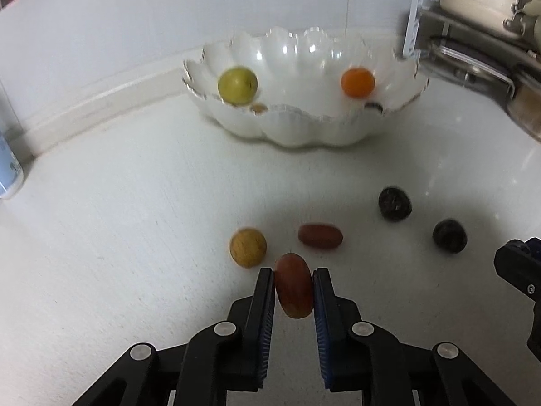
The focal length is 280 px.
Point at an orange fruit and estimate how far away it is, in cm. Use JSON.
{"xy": [358, 82], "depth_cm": 32.6}
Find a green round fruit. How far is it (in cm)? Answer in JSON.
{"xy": [237, 85], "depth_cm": 29.9}
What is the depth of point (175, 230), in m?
0.215
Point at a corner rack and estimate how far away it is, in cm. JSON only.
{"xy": [493, 39], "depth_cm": 29.9}
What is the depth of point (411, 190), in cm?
24.5
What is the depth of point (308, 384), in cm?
14.1
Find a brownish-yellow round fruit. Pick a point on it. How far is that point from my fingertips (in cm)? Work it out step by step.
Where the fingertips would meet: at (292, 277), depth: about 13.1 cm
Brownish-yellow round fruit: at (247, 247), depth: about 18.2 cm
Forward = object depth - fingertip depth = 18.2 - 13.1 = 5.1 cm
Right of the fingertips: about -3.0 cm
Down from the fingertips: about -0.6 cm
Total distance = sqrt(forward^2 + right^2 + down^2) = sqrt(5.1^2 + (-3.0)^2 + (-0.6)^2) = 5.9 cm
